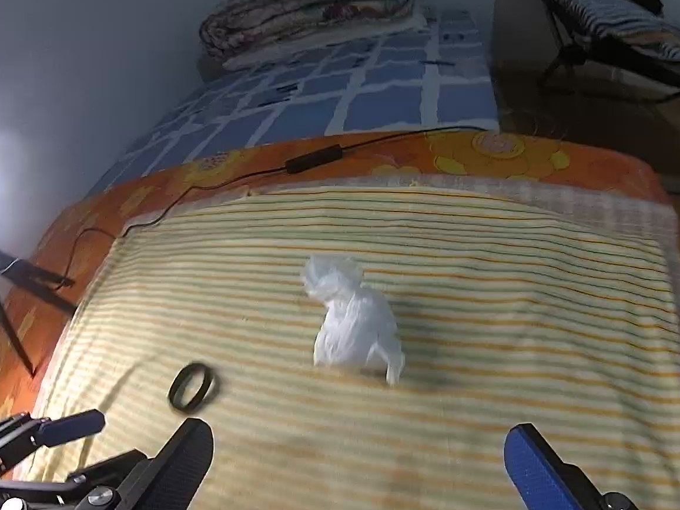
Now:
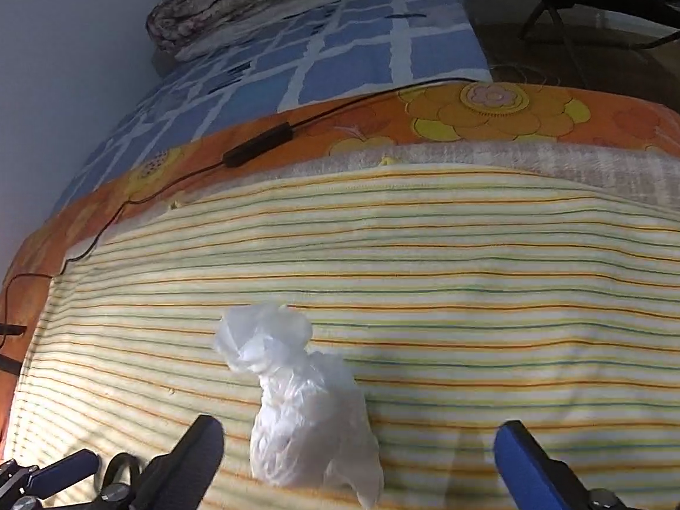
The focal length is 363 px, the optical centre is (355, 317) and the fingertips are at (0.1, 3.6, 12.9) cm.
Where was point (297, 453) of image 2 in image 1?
[353, 338]
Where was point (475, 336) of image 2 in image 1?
[463, 294]
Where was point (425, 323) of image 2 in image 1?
[432, 283]
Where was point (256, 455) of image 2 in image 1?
[322, 345]
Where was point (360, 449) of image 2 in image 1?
[391, 341]
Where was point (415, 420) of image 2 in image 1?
[421, 337]
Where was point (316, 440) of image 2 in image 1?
[366, 332]
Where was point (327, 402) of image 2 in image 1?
[374, 311]
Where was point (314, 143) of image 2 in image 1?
[360, 164]
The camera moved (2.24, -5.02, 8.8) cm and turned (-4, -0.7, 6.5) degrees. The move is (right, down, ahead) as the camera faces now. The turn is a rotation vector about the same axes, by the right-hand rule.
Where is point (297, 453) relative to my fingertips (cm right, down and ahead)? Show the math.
Match in image 1: (353, 338)
Lens distortion: small
With the camera's turn undone = (353, 338) rotated by (4, 0.7, -6.5) degrees = (358, 313)
Parallax in y = 313 - 453 = -140 px
Pixels from centre = 313 - 317 = -4 px
Depth = (focal length * move down - pixels from centre * move ahead) / parallax = (363 * (-5.02) - (-4) * 8.8) / (-140) = (-1822.26 - (-35.2)) / (-140) = -1787.06 / (-140) = 12.8 cm
Right of the camera ~ -2.1 cm
Down from the camera ~ 5.0 cm
From the fingertips = (right, down, depth) - fingertips = (-2.1, 5.0, 12.8) - (0.1, 3.6, 12.9) = (-2.2, 1.4, -0.1) cm
Between the fingers? maybe
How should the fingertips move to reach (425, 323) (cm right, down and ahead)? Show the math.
Match in image 1: (432, 283)
Lens distortion: small
With the camera's turn undone = (432, 283) rotated by (4, 0.7, -6.5) degrees = (432, 248)
Parallax in y = 248 - 323 = -75 px
Pixels from centre = 248 - 317 = -69 px
Depth = (focal length * move down - pixels from centre * move ahead) / parallax = (363 * (-5.02) - (-69) * 8.8) / (-75) = (-1822.26 - (-607.2)) / (-75) = -1215.06 / (-75) = 16.2 cm
Right of the camera = (x - centre x) * depth / focal length = (425 - 355) * 16.2 / 363 = 3.1 cm
Down from the camera = (y - centre y) * depth / focal length = (323 - 317) * 16.2 / 363 = 0.3 cm
From the fingertips = (right, down, depth) - fingertips = (3.1, 0.3, 16.2) - (0.1, 3.6, 12.9) = (3.0, -3.3, 3.3) cm
Between the fingers? no
